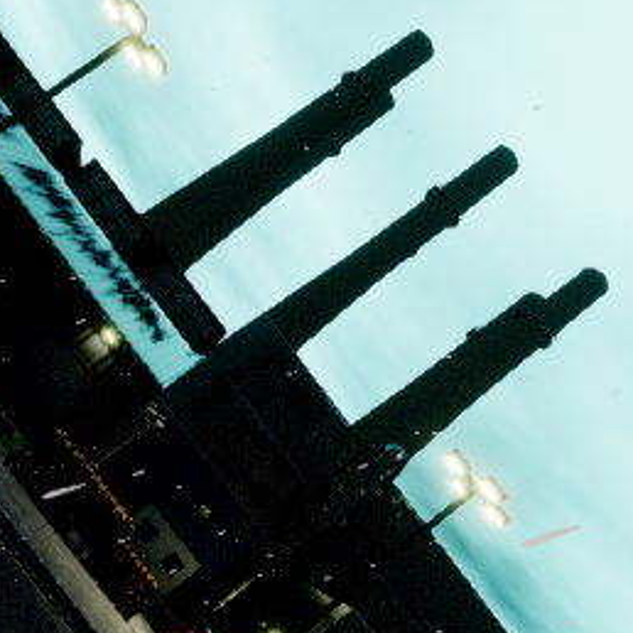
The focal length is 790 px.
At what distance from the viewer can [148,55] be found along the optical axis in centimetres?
2183

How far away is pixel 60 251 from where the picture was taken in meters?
29.5

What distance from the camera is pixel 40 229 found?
2931 cm

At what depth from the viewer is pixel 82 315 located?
115 feet

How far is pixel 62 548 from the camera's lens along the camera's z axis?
18513 millimetres

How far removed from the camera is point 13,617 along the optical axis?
11.1 m

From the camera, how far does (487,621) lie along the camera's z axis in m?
29.6

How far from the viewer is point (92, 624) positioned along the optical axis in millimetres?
14809
